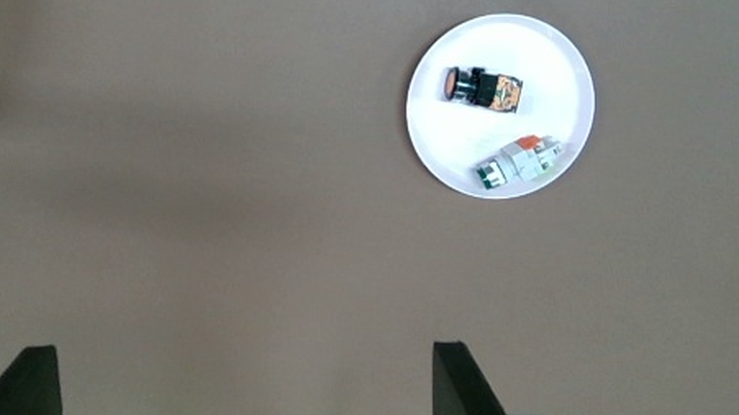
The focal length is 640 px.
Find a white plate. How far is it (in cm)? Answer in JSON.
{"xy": [456, 136], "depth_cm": 64.6}
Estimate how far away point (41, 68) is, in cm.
65.2
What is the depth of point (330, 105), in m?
0.649
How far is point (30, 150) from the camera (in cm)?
66.7
